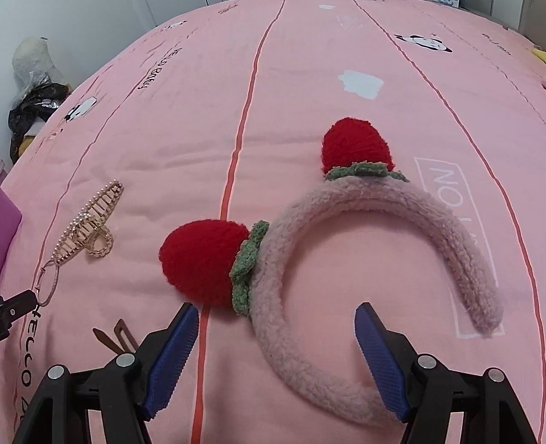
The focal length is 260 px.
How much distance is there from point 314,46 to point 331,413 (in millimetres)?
490

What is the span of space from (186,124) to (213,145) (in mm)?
69

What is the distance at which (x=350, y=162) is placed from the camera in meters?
0.170

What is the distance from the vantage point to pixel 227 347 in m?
0.145

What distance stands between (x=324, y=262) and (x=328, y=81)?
248mm

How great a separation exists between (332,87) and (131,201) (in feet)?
0.864

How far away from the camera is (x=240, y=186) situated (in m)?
0.215

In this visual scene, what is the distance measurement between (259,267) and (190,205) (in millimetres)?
107

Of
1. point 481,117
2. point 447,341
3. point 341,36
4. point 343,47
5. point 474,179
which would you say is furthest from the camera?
point 341,36

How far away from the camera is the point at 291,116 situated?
26.0cm

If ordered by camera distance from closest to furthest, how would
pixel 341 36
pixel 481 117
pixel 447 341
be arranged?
1. pixel 447 341
2. pixel 481 117
3. pixel 341 36

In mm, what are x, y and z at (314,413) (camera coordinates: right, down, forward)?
(23, 105, 114)

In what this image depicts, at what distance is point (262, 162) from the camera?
0.743 ft

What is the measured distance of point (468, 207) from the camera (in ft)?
0.557

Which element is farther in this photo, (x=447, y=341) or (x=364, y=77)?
(x=364, y=77)

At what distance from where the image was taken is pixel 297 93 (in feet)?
0.942

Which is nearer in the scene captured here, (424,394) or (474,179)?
(424,394)

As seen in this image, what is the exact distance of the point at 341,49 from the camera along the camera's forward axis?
360mm

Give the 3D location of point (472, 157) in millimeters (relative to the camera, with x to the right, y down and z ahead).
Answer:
(197, -70, 199)

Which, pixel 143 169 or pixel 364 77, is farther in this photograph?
pixel 364 77

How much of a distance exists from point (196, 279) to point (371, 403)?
117 mm

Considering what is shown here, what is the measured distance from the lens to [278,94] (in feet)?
0.960

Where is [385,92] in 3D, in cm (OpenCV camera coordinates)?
(13.5, -16.2, 27.1)
